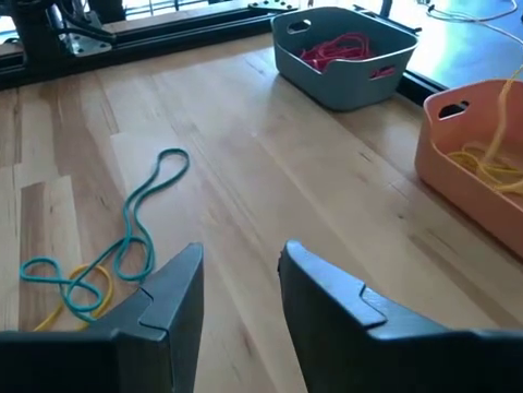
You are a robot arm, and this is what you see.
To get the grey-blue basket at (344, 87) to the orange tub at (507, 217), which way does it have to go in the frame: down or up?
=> down
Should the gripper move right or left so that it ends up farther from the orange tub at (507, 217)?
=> left
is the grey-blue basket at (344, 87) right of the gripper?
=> yes
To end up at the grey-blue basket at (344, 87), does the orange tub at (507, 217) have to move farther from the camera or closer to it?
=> farther
